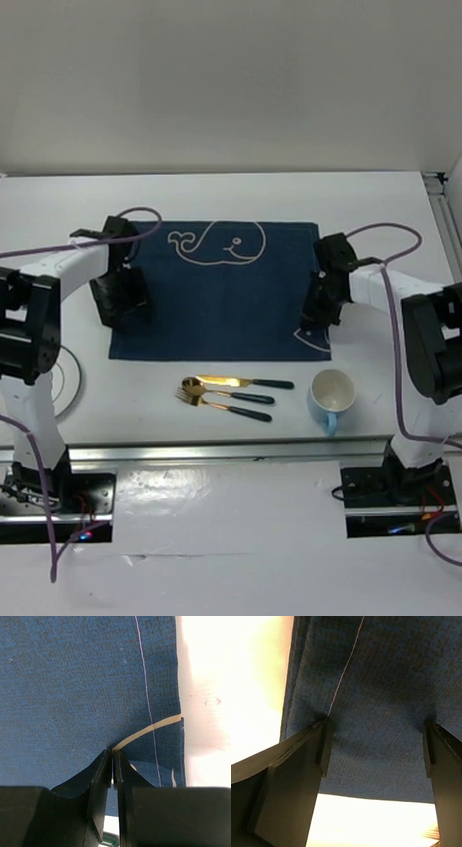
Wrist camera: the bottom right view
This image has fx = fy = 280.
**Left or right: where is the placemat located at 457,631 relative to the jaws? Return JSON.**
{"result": "right"}

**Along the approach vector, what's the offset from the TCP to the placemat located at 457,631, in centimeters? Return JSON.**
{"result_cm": 1.1}

